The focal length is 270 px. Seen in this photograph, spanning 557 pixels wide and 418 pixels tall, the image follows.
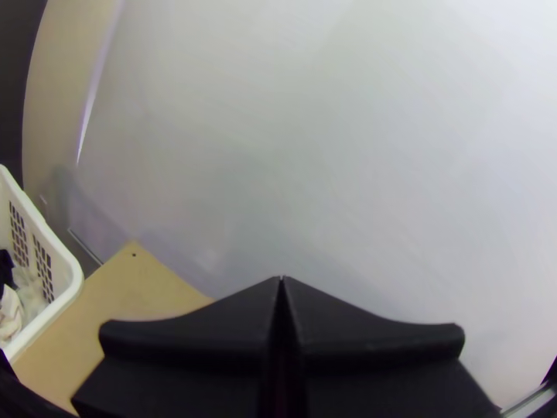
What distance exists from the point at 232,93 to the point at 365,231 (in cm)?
34.3

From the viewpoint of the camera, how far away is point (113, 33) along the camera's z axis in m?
0.46

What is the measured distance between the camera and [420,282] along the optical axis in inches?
18.11

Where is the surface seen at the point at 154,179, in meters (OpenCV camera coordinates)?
(-0.280, -0.066, 0.555)

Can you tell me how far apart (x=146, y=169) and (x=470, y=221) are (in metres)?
0.68

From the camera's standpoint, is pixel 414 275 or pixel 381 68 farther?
pixel 414 275

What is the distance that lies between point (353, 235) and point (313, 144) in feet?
0.58

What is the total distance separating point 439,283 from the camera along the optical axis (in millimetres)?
449

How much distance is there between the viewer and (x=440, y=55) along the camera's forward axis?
12.31 inches

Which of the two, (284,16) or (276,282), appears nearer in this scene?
(276,282)

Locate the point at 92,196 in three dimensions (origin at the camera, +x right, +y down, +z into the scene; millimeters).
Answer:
(-546, -40, 646)

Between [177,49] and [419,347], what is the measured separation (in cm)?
57.0

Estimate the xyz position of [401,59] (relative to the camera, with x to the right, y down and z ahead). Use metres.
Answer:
(0.192, -0.235, 0.337)

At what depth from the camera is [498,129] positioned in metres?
0.32

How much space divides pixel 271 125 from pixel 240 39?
168mm

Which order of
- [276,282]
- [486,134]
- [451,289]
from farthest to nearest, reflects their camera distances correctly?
[451,289], [486,134], [276,282]

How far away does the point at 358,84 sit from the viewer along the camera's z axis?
0.38 meters

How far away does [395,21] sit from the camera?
12.40 inches

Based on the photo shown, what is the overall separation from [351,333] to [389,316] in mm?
551

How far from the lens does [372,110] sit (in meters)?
0.38

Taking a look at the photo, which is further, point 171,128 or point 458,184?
point 171,128

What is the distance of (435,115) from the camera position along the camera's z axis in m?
0.35

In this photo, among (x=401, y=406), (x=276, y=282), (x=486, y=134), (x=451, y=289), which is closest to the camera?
(x=401, y=406)
